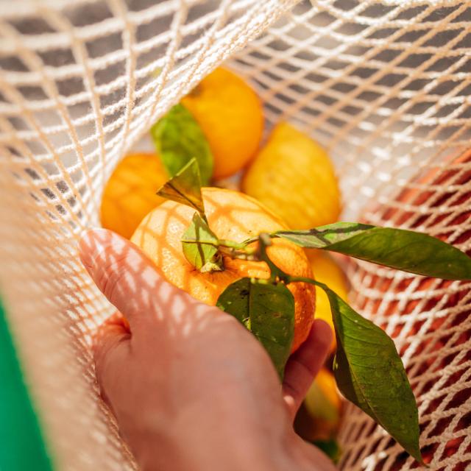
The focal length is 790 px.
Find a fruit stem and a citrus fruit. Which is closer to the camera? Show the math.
Fruit stem: pixel (267, 260), depth ≈ 31.6 cm
Citrus fruit: pixel (229, 227), depth ≈ 35.4 cm
Comparison: 31.6 < 35.4
Closer: fruit stem
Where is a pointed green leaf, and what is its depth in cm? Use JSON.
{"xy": [374, 375], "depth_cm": 34.7}
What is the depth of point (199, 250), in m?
0.338
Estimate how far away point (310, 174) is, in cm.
48.1
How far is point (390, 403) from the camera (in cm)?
34.5
